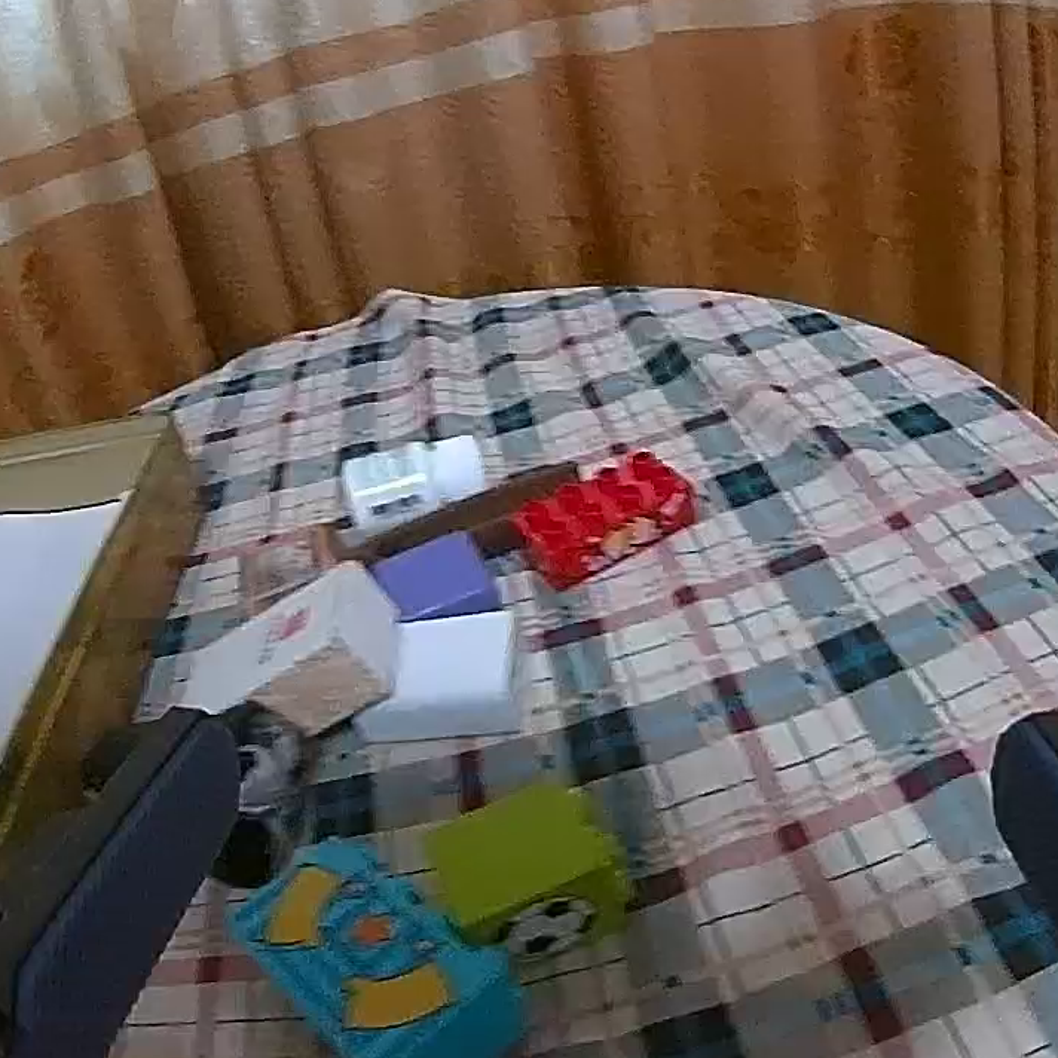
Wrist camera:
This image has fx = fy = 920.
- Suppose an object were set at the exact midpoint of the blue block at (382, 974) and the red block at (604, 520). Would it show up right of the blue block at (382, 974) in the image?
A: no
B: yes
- B
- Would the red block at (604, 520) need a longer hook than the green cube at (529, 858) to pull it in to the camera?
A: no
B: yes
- B
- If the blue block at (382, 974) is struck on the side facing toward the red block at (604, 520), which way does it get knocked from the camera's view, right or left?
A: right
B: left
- B
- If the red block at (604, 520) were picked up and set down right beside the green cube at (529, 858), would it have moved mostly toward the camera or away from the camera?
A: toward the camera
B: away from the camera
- A
